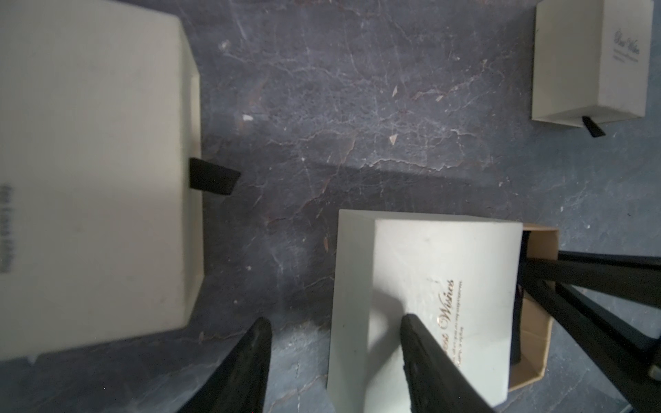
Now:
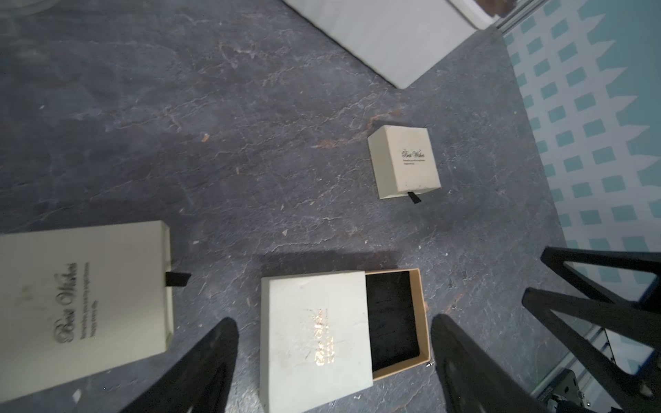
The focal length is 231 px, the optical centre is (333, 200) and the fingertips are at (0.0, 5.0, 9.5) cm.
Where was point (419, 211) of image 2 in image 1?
[573, 154]
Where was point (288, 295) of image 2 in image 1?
[404, 250]
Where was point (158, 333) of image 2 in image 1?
[170, 284]
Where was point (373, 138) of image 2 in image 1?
[549, 5]
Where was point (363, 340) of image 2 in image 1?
[503, 335]
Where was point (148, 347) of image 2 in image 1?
[152, 311]
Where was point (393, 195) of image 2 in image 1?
[557, 116]
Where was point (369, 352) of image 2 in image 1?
[507, 354]
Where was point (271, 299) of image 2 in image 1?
[377, 251]
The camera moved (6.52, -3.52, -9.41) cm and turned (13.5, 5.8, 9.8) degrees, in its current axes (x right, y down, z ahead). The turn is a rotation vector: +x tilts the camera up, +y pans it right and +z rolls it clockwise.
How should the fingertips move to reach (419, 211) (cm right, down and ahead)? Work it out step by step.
Same point in image 1: (573, 154)
Lens distortion: small
Without the rotation = (573, 154) rotated by (-13.5, -5.8, -9.8) degrees = (517, 177)
Disparity in x = 517 - 419 = 98 px
Pixels from centre = 517 - 333 = 184 px
Depth = (focal length * move right - pixels from centre * move ahead) / disparity = (231 * 6.52 - 184 * (-9.41)) / 98 = (1506.12 - (-1731.44)) / 98 = 3237.56 / 98 = 33.0 cm
Right of the camera = (x - centre x) * depth / focal length = (419 - 333) * 33.0 / 231 = 12.3 cm
Down from the camera = (y - centre y) * depth / focal length = (211 - 200) * 33.0 / 231 = 1.6 cm
Offset = (right, down, depth) - fingertips = (12.3, 1.6, 33.0) - (0.0, 5.0, 9.5) = (12.3, -3.4, 23.5) cm
Between the fingers? no
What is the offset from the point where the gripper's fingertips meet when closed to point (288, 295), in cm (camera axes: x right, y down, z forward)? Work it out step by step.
Same point in image 1: (404, 250)
Lens distortion: small
Without the rotation = (404, 250) rotated by (-13.5, -5.8, -9.8) degrees = (396, 297)
Disparity in x = 396 - 288 = 108 px
Pixels from centre = 396 - 333 = 63 px
Depth = (focal length * move right - pixels from centre * move ahead) / disparity = (231 * 6.52 - 63 * (-9.41)) / 108 = (1506.12 - (-592.83)) / 108 = 2098.95 / 108 = 19.4 cm
Right of the camera: about -3.8 cm
Down from the camera: about 7.5 cm
Offset = (right, down, depth) - fingertips = (-3.8, 7.5, 19.4) - (0.0, 5.0, 9.5) = (-3.8, 2.5, 9.9) cm
Between the fingers? no
